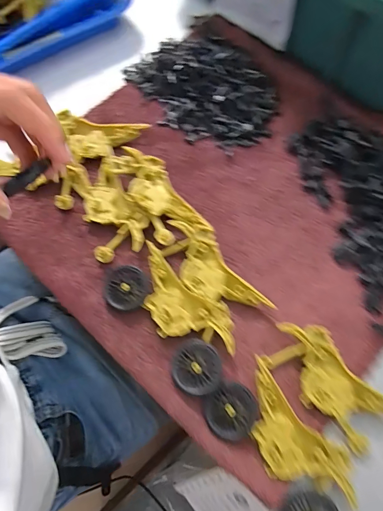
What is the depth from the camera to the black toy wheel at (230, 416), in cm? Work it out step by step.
Edges: (230, 381), (230, 442)
True size across the view: about 4.5 cm
Size in pixels = 442 - 381 = 61 px
Focal length: about 310 px
Distance from the camera = focal length * true size / size in pixels = 310 * 4.5 / 61 = 22.9 cm
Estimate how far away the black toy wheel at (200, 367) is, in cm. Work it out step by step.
Edges: (196, 338), (196, 396)
True size across the view: about 4.4 cm
Size in pixels = 396 - 338 = 58 px
Distance from the camera = focal length * true size / size in pixels = 310 * 4.4 / 58 = 23.5 cm
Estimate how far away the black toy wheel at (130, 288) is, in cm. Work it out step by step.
Edges: (104, 288), (151, 288)
True size across the view: about 4.0 cm
Size in pixels = 151 - 104 = 47 px
Distance from the camera = focal length * true size / size in pixels = 310 * 4.0 / 47 = 26.4 cm
